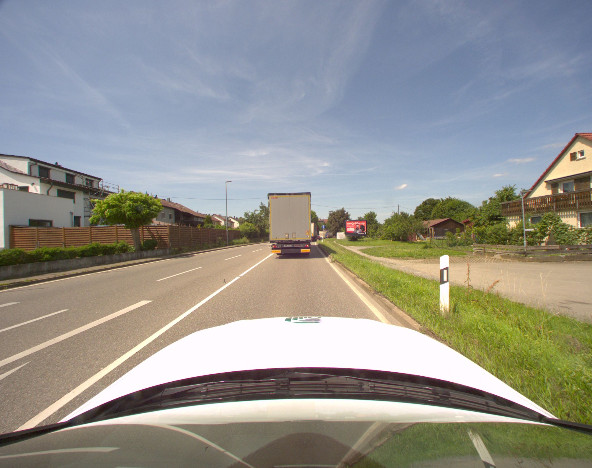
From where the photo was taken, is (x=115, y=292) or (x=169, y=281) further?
(x=169, y=281)

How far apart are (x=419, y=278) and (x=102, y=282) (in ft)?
37.6

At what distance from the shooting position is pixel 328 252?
15.0m

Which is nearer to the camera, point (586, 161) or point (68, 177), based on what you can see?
point (586, 161)

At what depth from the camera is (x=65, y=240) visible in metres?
16.2

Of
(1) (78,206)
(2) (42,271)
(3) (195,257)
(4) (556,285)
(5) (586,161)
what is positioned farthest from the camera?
(1) (78,206)

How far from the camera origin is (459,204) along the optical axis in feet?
195

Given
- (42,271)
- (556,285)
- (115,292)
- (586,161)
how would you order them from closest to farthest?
(115,292) → (556,285) → (42,271) → (586,161)

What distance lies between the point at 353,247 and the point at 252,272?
75.7 ft

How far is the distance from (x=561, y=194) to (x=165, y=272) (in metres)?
27.2

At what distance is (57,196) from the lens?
21.8 meters

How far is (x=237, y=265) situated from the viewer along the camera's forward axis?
1112cm

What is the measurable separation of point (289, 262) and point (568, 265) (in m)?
14.8

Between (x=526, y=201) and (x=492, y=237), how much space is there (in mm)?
3992

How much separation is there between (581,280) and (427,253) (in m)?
9.17

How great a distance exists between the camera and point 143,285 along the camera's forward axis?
6940 mm

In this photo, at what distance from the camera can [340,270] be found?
8.97 meters

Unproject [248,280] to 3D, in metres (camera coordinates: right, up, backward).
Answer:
(-1.68, -1.56, -7.25)

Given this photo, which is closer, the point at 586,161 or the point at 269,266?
the point at 269,266

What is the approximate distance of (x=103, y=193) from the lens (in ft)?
90.4

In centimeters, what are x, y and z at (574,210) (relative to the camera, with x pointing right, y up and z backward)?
(2062, 167, -1663)

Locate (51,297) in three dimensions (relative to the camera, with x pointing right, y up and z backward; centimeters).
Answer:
(-646, -165, -575)

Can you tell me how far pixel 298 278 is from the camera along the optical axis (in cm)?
751
